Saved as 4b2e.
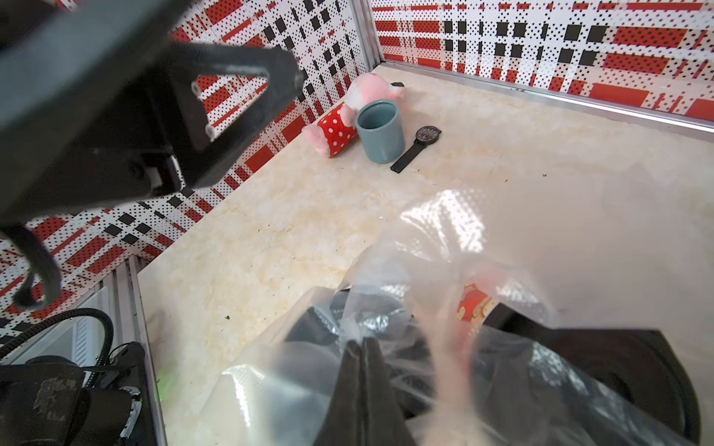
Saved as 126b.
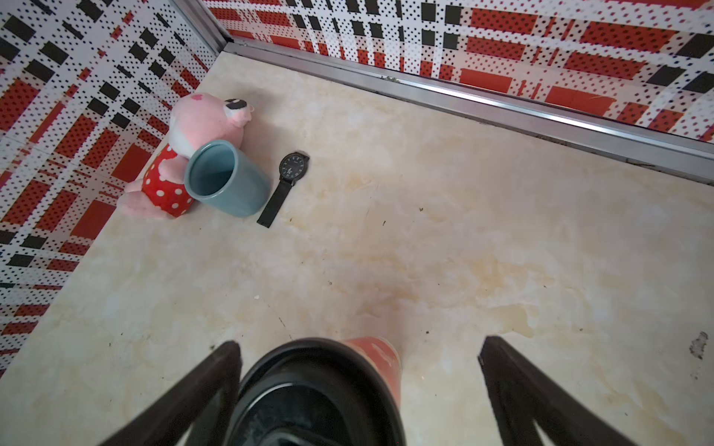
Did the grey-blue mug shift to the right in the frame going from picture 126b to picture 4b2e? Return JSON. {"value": "yes"}
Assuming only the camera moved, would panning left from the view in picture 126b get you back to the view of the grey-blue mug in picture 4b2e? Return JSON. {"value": "yes"}
